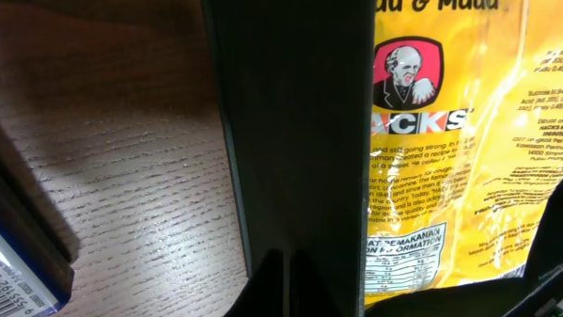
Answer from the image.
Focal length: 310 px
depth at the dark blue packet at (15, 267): 87 millimetres
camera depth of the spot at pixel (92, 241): 118 millimetres
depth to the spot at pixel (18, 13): 86 millimetres
